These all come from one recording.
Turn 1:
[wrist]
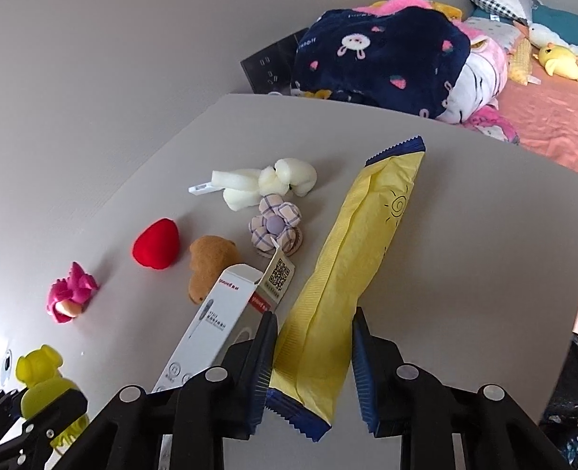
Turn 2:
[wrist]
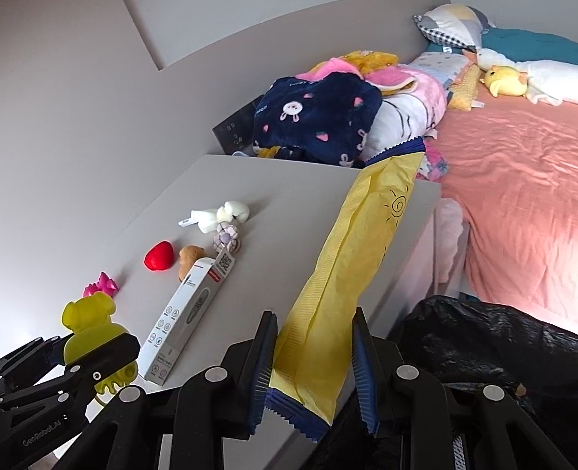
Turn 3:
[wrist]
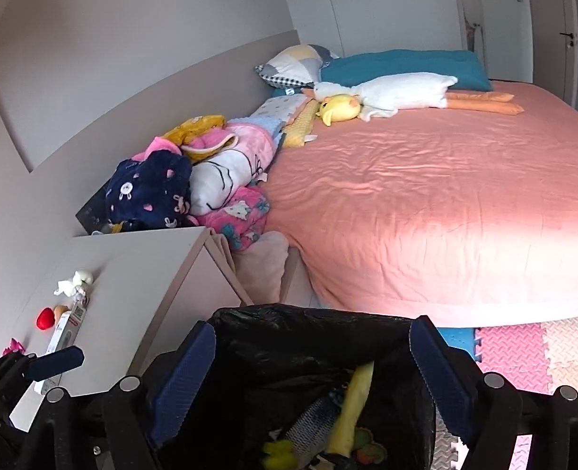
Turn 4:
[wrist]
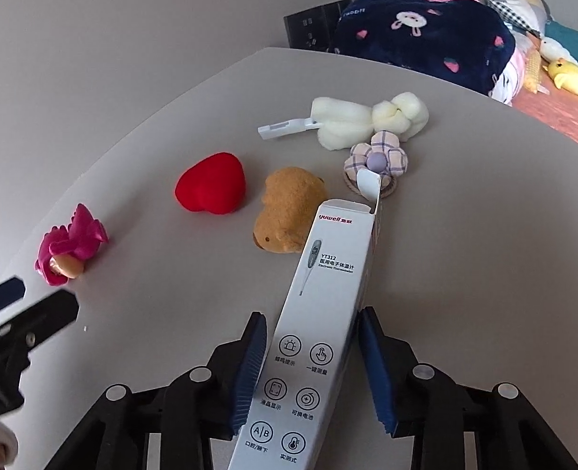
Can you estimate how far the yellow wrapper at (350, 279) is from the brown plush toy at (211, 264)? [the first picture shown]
About 9.4 centimeters
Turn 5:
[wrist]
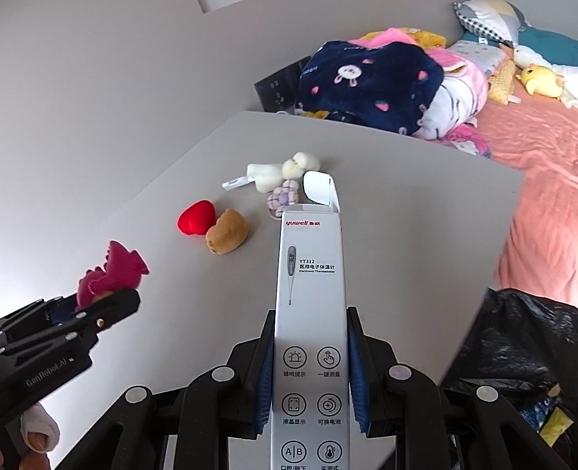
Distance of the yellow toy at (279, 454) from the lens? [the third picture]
About 37.9 centimeters
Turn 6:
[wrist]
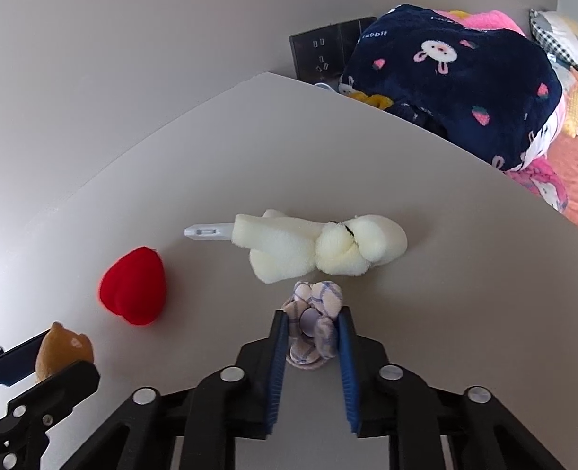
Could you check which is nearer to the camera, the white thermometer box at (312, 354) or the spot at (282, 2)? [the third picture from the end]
The white thermometer box at (312, 354)
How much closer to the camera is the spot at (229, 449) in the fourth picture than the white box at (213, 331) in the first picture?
4.3 centimeters
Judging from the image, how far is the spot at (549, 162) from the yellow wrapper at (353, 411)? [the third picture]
About 104.1 centimeters
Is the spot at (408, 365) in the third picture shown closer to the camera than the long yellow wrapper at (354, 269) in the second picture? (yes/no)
No
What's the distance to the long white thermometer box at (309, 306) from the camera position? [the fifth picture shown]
About 10.4 centimeters
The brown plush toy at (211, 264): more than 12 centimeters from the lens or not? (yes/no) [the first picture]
Yes
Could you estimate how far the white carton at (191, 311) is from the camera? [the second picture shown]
About 27.6 centimeters
